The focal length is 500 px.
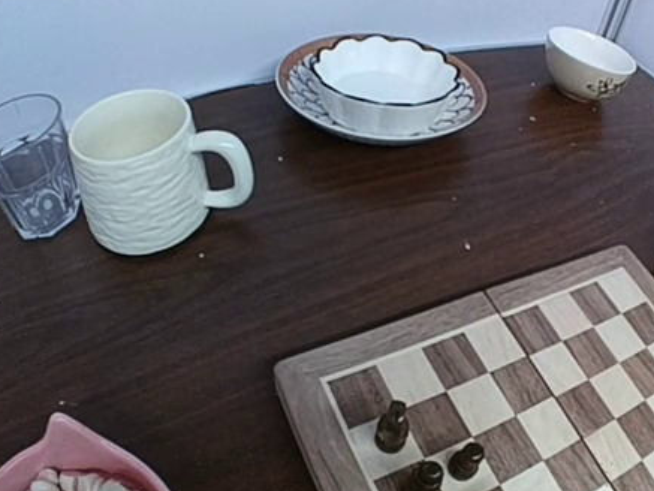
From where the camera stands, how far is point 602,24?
2.390 ft

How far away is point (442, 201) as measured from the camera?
41.1 cm

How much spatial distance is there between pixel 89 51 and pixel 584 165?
51.4 centimetres

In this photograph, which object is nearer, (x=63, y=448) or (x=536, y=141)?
(x=63, y=448)

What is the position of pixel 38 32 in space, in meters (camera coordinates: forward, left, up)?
(0.408, 0.284, 0.205)

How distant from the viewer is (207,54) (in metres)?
0.512

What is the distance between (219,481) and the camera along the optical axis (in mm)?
255

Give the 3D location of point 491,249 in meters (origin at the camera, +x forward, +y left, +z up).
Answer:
(0.376, -0.127, -0.002)

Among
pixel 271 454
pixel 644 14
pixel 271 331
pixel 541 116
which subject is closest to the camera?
pixel 271 454

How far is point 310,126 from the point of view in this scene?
477mm

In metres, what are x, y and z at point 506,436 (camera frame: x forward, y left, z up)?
(0.248, -0.096, -0.104)

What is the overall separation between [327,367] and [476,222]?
191 millimetres

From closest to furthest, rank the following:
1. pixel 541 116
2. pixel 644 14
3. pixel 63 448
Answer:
pixel 63 448 < pixel 541 116 < pixel 644 14

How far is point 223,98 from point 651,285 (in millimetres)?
442

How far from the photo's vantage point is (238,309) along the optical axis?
0.334 meters

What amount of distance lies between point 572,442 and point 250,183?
27.4cm

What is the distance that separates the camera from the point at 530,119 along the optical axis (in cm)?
51.2

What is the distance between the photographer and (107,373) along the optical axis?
11.68 inches

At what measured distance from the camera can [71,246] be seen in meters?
0.367

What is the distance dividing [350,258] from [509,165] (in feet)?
0.642

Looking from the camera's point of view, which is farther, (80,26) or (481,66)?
(481,66)

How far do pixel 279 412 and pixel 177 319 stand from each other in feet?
0.315

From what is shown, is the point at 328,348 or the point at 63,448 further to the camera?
the point at 328,348
